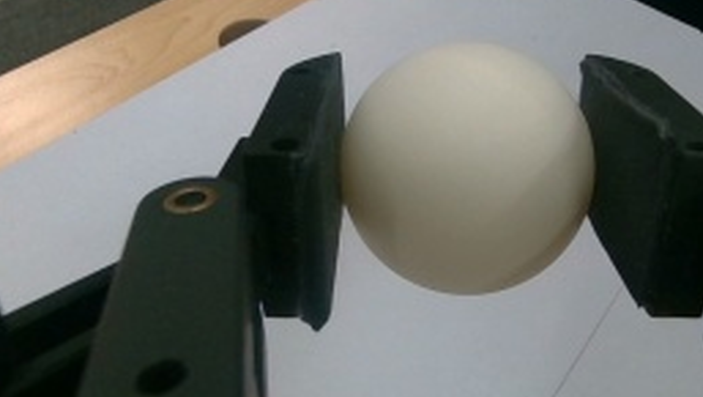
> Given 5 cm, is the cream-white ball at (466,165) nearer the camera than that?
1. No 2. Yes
1
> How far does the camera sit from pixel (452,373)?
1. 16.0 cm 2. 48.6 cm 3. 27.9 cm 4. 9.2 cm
3
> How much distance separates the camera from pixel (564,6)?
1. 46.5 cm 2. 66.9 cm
1
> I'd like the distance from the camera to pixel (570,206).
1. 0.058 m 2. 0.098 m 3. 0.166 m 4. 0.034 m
2
